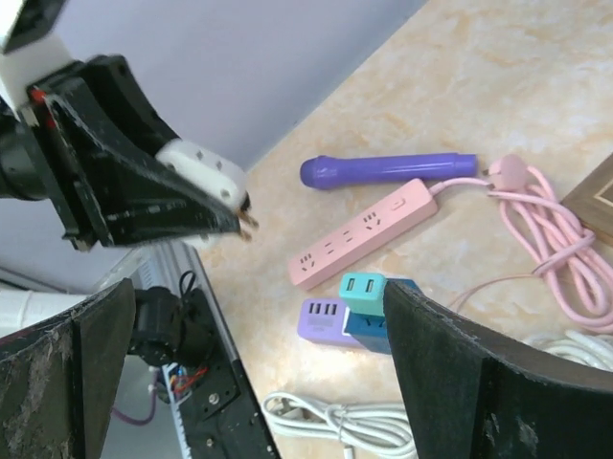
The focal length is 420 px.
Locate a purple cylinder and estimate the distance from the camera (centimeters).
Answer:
(387, 169), 53.8 centimeters

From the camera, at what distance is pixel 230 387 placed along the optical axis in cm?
54.2

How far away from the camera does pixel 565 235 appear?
0.406m

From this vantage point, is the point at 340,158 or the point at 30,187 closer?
the point at 30,187

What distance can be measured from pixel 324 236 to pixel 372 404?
0.228 m

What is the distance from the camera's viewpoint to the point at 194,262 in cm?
70.0

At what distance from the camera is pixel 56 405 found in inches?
3.40

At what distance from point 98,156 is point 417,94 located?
504 mm

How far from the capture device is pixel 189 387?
57.8cm

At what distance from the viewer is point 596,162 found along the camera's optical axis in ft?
1.462

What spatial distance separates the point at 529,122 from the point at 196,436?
0.569m

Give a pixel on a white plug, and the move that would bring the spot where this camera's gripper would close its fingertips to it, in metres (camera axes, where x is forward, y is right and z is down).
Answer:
(201, 167), offset (0.090, -0.044, -0.057)

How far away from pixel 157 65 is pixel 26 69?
46.5 centimetres

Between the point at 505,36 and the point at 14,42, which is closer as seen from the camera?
the point at 14,42

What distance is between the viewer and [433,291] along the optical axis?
0.471 m

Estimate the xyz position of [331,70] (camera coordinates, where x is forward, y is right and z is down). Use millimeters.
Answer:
(769, 45, -293)

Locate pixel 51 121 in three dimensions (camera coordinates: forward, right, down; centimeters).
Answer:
(20.5, -13.3, -5.6)

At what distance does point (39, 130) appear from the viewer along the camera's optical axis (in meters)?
0.204

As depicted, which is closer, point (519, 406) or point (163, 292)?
point (519, 406)
